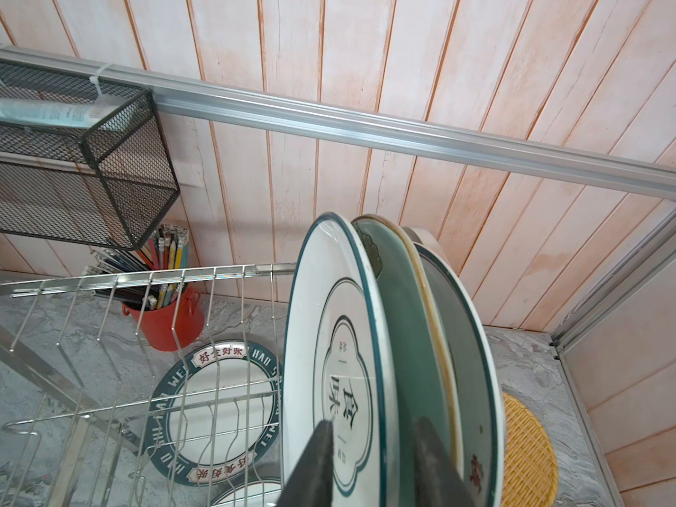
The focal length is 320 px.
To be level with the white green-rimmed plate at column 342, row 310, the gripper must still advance 108 mm.
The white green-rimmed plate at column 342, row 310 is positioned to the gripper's left.
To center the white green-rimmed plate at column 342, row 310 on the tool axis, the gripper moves 17 mm to the left and 35 mm down.
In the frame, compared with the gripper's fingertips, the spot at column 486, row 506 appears lower.
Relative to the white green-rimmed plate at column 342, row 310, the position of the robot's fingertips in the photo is lower.
